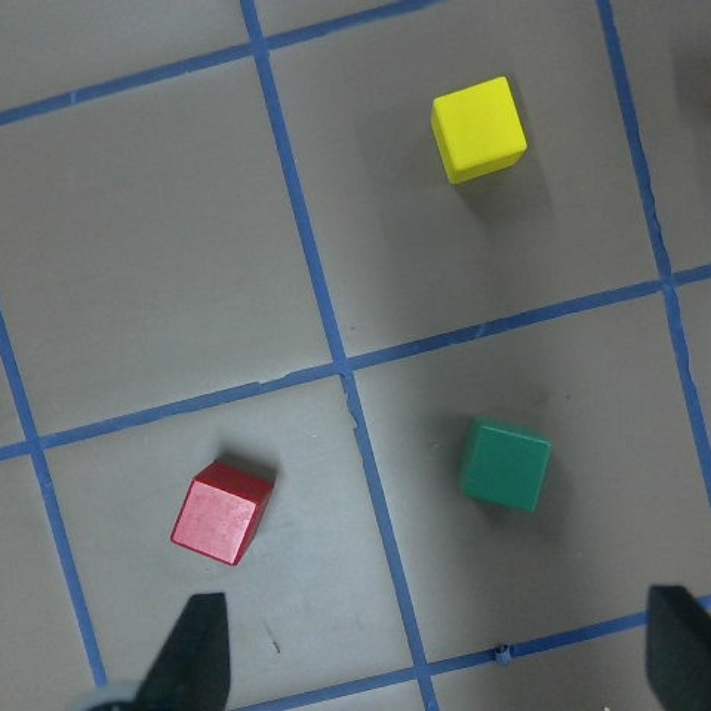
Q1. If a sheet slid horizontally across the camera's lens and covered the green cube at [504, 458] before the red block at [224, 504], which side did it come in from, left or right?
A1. Right.

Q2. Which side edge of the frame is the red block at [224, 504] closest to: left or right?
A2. Left.

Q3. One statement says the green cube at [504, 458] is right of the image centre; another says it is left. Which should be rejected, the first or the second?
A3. The second.

